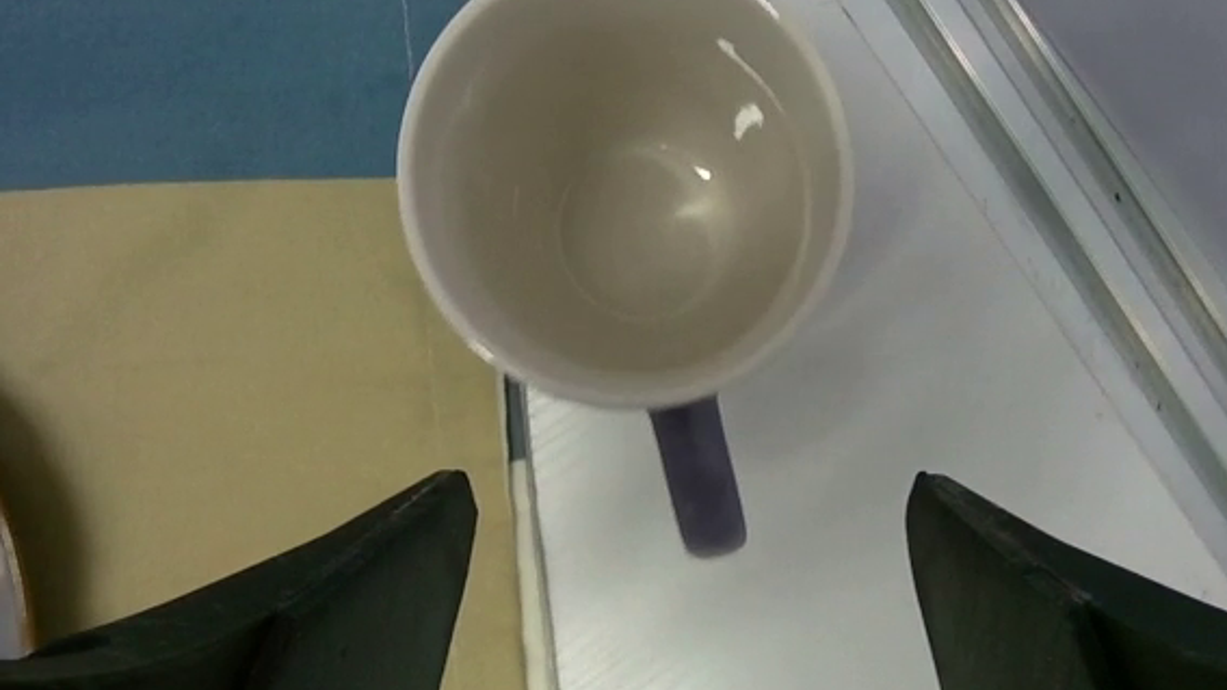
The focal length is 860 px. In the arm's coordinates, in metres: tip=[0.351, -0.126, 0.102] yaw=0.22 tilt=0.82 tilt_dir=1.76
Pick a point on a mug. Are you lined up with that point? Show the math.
Mug: at (628, 152)
Spot straight below the gripper: (676, 431)
Error right in the picture ≈ -0.014 m
Error up in the picture ≈ 0.080 m
Picture right, in the arm's axes = (cos(yaw), sin(yaw)) = (cos(0.22), sin(0.22)) = (0.976, 0.218)
Picture up, in the arm's axes = (-sin(yaw), cos(yaw)) = (-0.218, 0.976)
Move = error right × picture right + error up × picture up = -0.014 × (0.976, 0.218) + 0.080 × (-0.218, 0.976) = (-0.031, 0.075) m
New position = tip + move = (0.351, -0.126) + (-0.031, 0.075) = (0.320, -0.051) m
Length of the move = √((-0.031)² + 0.075²) = 0.081 m
Lined up (within 0.02 m)? 0.081 ≥ 0.02, so no
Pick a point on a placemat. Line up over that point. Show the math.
Placemat: at (232, 368)
Spot straight below the gripper: (676, 431)
Error right in the picture ≈ -0.128 m
Error up in the picture ≈ 0.019 m
Picture right, in the arm's axes = (cos(yaw), sin(yaw)) = (cos(0.22), sin(0.22)) = (0.976, 0.218)
Picture up, in the arm's axes = (-sin(yaw), cos(yaw)) = (-0.218, 0.976)
Move = error right × picture right + error up × picture up = -0.128 × (0.976, 0.218) + 0.019 × (-0.218, 0.976) = (-0.129, -0.009) m
New position = tip + move = (0.351, -0.126) + (-0.129, -0.009) = (0.222, -0.135) m
Length of the move = √((-0.129)² + (-0.009)²) = 0.129 m
Already lined up (within 0.02 m)? 0.129 ≥ 0.02, so no
